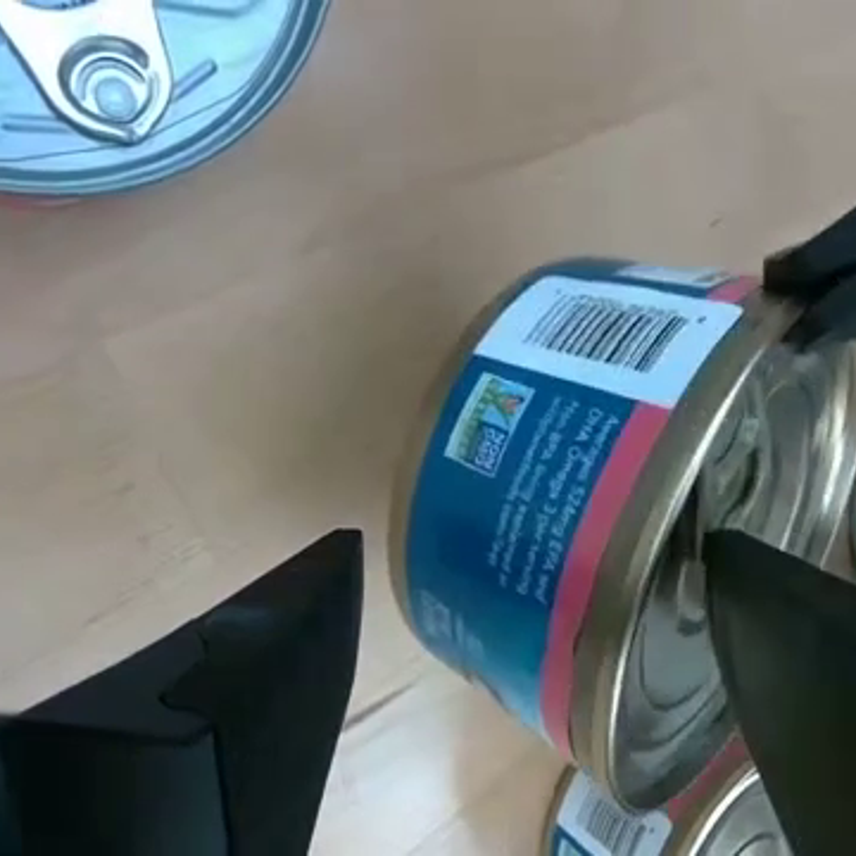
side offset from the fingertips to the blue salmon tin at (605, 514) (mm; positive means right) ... +9
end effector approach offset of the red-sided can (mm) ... 7
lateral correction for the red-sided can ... left
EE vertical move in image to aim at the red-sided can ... up
